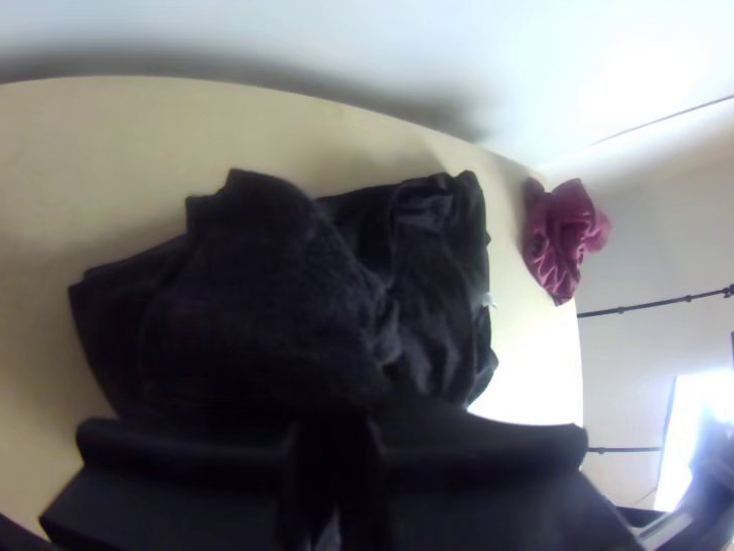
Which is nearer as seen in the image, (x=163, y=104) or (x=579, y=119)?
(x=163, y=104)

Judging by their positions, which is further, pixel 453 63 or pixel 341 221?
pixel 453 63

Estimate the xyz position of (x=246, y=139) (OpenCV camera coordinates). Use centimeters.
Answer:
(-10.1, -11.8, 27.3)

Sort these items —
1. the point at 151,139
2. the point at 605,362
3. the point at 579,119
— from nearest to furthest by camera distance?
the point at 151,139
the point at 579,119
the point at 605,362

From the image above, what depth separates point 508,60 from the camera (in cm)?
46.8

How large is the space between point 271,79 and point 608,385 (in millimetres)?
1557

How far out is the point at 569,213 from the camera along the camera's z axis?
54.1cm

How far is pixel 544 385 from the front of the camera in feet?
1.800

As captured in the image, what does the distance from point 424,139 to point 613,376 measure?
1333mm

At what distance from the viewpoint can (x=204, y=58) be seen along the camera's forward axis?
0.348m

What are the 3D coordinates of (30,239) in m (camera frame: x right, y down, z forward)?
(-0.222, -0.026, 0.152)

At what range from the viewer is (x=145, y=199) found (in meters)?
0.212

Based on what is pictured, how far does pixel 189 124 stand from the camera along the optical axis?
0.241m

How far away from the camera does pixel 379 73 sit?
478mm

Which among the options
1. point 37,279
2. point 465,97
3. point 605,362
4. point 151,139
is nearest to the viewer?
point 37,279

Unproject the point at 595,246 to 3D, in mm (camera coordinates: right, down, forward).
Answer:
(445, -57, 576)

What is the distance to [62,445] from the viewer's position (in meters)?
0.143

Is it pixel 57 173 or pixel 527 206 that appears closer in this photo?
pixel 57 173

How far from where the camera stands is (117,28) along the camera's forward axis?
0.774ft

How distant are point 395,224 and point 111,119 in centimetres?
25.7

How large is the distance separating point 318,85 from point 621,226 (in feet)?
4.250

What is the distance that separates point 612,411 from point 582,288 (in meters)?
0.556

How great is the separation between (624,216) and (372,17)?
1.300m
